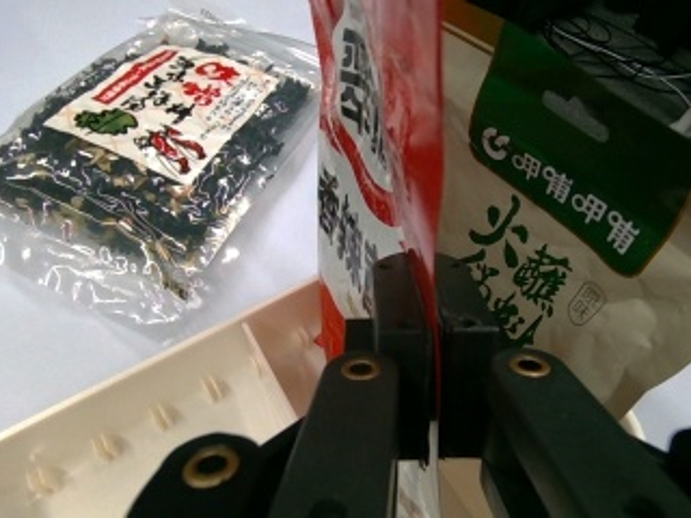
1. Would someone who claims the packet seen at (104, 199) lies right of the image centre be mistaken?
Yes.
2. Would pulling the packet seen at (104, 199) to the left bring it closer to the centre of the photo?
No.
